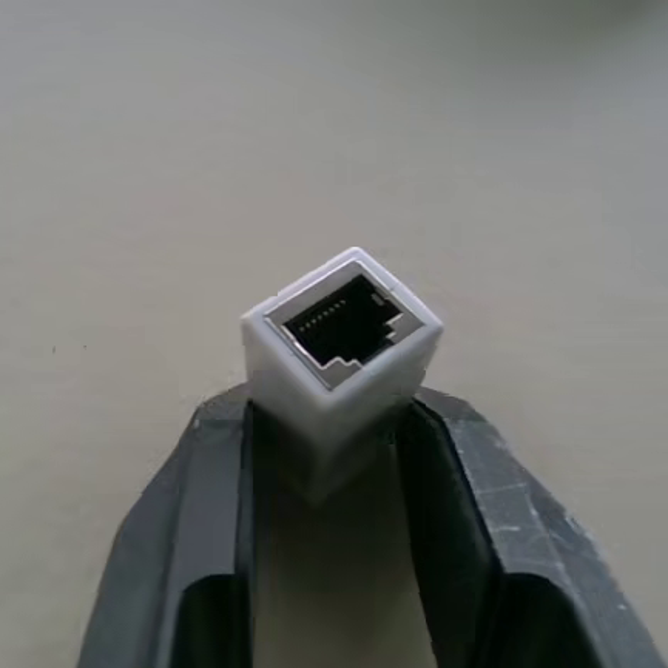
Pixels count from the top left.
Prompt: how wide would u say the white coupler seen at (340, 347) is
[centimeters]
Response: Best guess: 2.4 centimeters.

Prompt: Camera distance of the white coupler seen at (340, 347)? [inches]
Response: The white coupler seen at (340, 347) sits about 3.2 inches away.

